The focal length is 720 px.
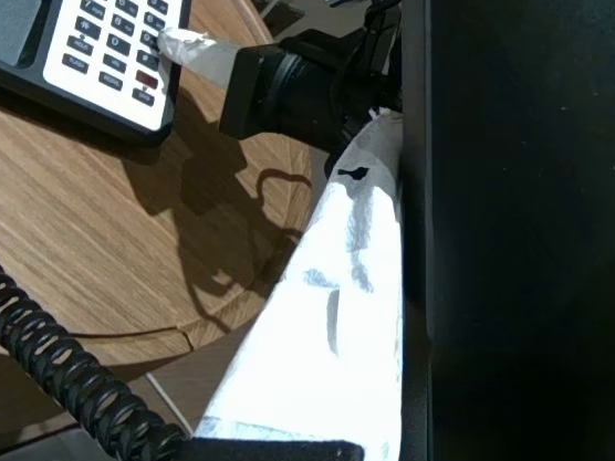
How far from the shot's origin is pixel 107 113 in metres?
0.462

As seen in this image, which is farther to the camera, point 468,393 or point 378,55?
point 378,55

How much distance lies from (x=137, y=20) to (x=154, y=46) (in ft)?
0.065

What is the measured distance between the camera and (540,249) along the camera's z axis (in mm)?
117

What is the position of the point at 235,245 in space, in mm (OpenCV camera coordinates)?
(-49, 10, 535)

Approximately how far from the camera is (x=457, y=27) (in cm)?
11.2

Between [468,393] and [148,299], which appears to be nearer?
[468,393]

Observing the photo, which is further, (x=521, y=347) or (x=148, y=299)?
(x=148, y=299)

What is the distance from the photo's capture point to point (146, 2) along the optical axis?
50.2 centimetres

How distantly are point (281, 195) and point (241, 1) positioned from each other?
0.189 metres

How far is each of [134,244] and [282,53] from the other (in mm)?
153

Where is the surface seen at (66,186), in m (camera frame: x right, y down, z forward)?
(-0.138, -0.028, 0.459)

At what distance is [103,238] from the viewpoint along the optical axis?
18.25 inches

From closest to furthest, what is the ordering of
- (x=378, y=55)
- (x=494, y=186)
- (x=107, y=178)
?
(x=494, y=186)
(x=378, y=55)
(x=107, y=178)

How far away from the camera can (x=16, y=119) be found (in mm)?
451

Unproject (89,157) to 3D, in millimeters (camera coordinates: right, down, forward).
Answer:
(-132, -47, 478)

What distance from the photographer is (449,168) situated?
11.6 centimetres

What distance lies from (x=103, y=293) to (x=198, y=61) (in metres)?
0.151

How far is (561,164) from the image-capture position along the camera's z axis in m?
0.114

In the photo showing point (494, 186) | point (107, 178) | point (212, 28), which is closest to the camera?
point (494, 186)

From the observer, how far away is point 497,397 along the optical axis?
121mm
